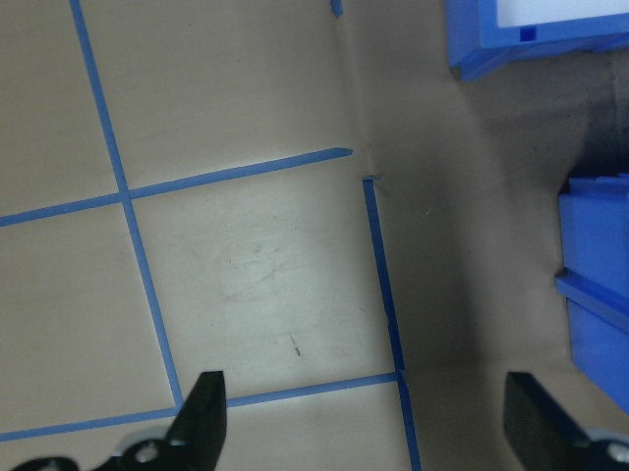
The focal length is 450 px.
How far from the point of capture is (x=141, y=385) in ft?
1.60

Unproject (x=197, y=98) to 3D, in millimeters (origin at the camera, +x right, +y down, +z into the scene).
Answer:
(-116, -132, 435)

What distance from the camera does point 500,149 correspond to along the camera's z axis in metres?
0.43

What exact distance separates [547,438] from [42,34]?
0.51 meters

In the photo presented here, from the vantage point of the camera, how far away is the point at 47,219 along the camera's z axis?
0.46m

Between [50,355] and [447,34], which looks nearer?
[447,34]

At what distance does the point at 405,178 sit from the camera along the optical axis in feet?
1.44

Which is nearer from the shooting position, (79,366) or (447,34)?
(447,34)

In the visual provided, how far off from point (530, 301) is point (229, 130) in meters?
0.34

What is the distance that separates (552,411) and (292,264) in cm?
35.4

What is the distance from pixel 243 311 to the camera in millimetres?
469

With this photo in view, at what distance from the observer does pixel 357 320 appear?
464 mm

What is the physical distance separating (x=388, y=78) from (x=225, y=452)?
0.43 metres

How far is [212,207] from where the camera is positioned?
17.80 inches

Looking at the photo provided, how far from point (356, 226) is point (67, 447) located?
1.337ft

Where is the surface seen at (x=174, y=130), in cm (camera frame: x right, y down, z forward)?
(-14.0, -10.3, 44.1)

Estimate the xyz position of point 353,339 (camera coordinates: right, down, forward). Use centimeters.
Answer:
(3.6, 10.6, 46.8)

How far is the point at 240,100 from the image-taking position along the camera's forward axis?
1.422 feet

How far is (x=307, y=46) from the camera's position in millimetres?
422

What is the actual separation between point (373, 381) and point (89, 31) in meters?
0.44
